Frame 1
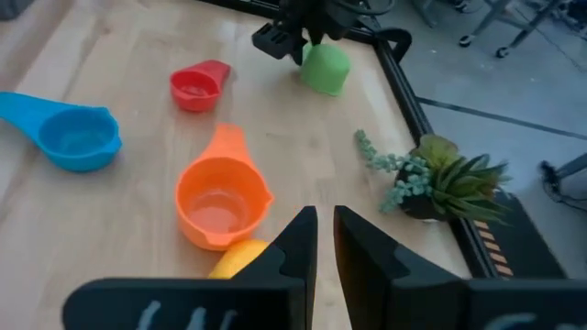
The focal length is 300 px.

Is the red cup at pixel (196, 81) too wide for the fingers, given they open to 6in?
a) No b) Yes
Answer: a) No
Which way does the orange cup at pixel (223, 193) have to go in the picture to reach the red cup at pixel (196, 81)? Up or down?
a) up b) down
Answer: a) up
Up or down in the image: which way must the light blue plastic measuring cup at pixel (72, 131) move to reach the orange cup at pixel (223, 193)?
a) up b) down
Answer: b) down
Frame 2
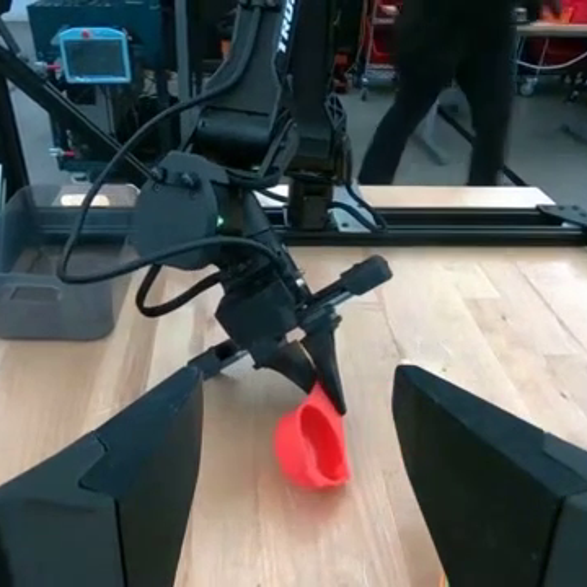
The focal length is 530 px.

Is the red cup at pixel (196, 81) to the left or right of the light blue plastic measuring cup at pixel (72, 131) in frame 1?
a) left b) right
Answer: b) right
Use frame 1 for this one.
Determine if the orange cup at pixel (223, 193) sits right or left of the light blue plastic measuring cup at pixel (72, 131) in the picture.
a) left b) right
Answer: b) right
